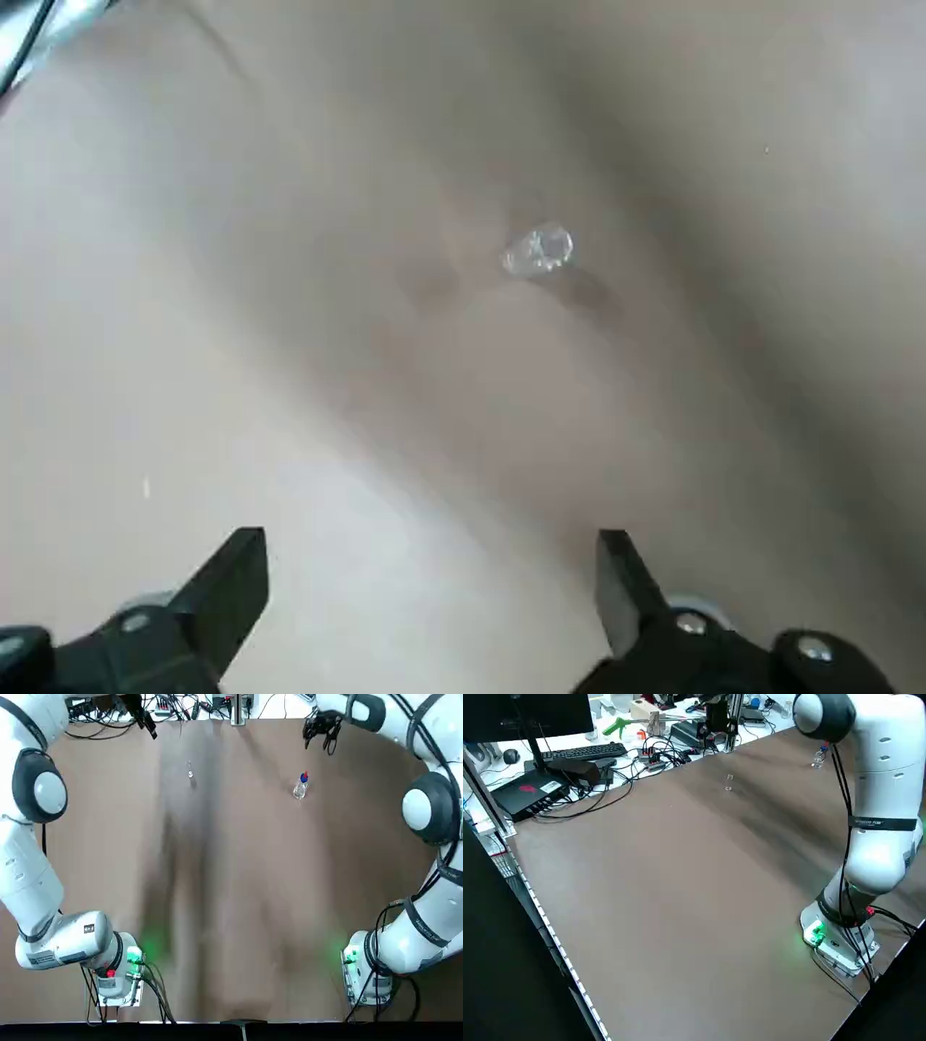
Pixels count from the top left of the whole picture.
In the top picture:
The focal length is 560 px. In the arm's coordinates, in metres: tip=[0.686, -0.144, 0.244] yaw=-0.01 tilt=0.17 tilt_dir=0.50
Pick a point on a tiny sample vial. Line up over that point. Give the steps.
Tiny sample vial: at (538, 250)
Where the gripper would land: (408, 412)
Error right in the image ≈ 0.093 m
Error up in the image ≈ 0.115 m
Image right, in the arm's axes = (cos(yaw), sin(yaw)) = (cos(-0.01), sin(-0.01)) = (1.000, -0.010)
Image up, in the arm's axes = (-sin(yaw), cos(yaw)) = (0.010, 1.000)
Move = error right × image right + error up × image up = 0.093 × (1.000, -0.010) + 0.115 × (0.010, 1.000) = (0.094, 0.114) m
New position = tip + move = (0.686, -0.144) + (0.094, 0.114) = (0.780, -0.030) m
Distance to move = √(0.094² + 0.114²) = 0.148 m
Lined up already (within 0.02 m)? 0.148 ≥ 0.02, so no
